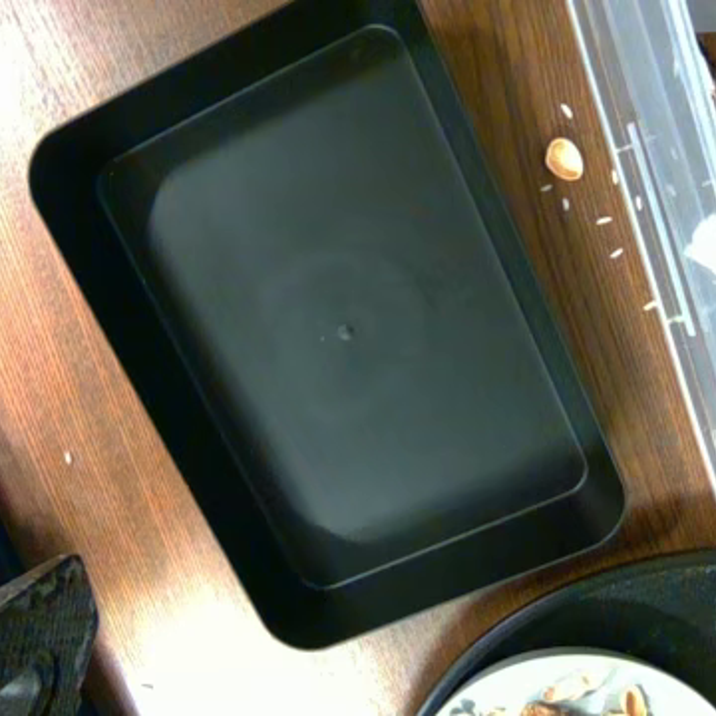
Question: For the black tray at (265, 197), give the up-or-down offset from the gripper's boresight in the wrist image. (Unit: centimeters)
Answer: Looks like 0.5 cm up.

Question: How should I move, left or right, to get my gripper in line with the black tray at (265, 197)?
Answer: That's left.

Question: How much further along its pointing direction must the tool tip go to reach the level of the black tray at (265, 197)? (Unit: centimeters)
Answer: About 24.5 cm, forward only.

